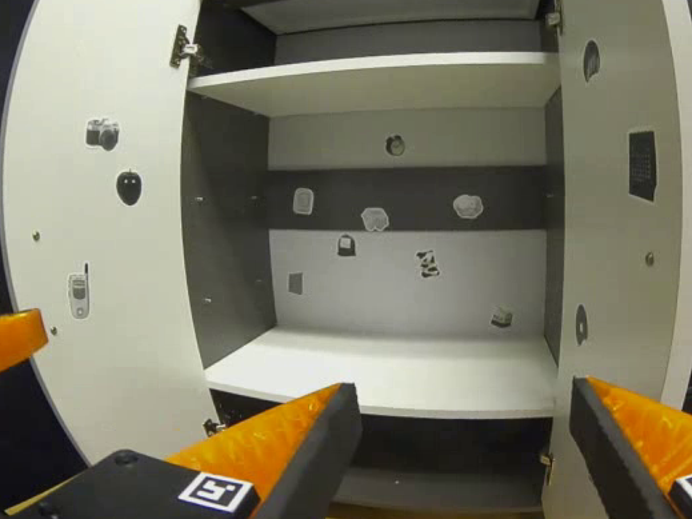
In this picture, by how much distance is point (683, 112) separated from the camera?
0.124m

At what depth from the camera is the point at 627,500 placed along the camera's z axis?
0.074m

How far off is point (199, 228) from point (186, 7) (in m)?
0.323

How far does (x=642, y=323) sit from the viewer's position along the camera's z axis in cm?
18.2

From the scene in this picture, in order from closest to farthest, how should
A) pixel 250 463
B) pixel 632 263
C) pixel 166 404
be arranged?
pixel 250 463
pixel 632 263
pixel 166 404

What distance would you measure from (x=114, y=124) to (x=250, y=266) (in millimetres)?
369

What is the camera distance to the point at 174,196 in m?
0.488

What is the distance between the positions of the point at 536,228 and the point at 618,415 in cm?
58.2

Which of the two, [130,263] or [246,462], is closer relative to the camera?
[246,462]

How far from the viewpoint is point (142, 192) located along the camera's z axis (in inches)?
16.95

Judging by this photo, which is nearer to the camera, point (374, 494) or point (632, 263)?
point (632, 263)

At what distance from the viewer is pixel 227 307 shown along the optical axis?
631 mm

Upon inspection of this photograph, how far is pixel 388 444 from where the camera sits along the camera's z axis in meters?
0.629

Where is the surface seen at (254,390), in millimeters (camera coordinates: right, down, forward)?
(-125, 189, 519)

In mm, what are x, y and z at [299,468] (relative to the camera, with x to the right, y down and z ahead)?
(-17, 67, 108)

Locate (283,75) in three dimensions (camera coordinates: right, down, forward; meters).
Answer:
(-0.083, -0.233, 0.448)

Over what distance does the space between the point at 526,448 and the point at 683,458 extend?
0.606m

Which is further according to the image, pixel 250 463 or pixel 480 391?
pixel 480 391

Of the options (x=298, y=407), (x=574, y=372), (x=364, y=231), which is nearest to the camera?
(x=298, y=407)

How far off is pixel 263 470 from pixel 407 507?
1.853 feet

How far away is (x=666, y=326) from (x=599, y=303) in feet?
0.389

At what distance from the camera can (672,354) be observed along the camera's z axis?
0.145 metres

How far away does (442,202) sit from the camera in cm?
67.1
